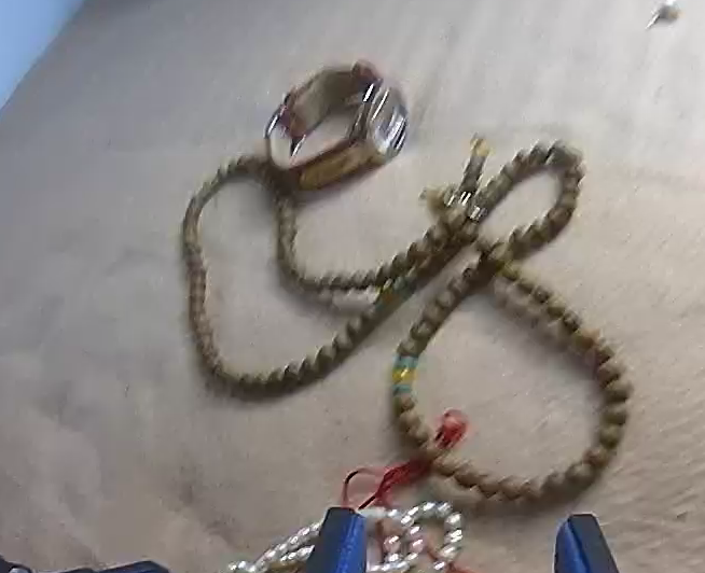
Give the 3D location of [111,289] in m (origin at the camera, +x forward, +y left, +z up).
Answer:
(0.308, 0.117, 0.001)

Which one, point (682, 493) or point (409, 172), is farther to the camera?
point (409, 172)

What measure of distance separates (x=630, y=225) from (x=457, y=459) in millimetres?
92

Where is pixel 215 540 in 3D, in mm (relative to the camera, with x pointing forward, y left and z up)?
(210, 49, -84)

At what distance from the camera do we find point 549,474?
0.551 ft

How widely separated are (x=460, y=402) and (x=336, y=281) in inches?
2.51

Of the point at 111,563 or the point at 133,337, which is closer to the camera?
the point at 111,563

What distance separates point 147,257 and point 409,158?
0.133 meters

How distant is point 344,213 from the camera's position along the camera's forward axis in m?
0.257

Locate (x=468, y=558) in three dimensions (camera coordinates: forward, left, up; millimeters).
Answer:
(169, -31, -74)

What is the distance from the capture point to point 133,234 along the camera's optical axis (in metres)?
0.321

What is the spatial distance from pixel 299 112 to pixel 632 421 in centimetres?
19.6

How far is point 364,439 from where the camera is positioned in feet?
0.663

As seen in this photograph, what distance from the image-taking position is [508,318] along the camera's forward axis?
200mm

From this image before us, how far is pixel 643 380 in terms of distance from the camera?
17.0 cm

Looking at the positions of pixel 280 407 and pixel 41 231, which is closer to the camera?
pixel 280 407

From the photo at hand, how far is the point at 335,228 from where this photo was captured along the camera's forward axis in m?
0.255

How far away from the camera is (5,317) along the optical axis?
1.150ft

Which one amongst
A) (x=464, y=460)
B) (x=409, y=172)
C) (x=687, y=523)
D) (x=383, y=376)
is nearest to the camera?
(x=687, y=523)

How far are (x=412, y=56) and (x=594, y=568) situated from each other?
253mm

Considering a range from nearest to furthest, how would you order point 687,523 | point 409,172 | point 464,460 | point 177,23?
point 687,523 → point 464,460 → point 409,172 → point 177,23

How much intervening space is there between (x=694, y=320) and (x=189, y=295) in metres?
0.197

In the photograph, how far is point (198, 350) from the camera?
256 mm
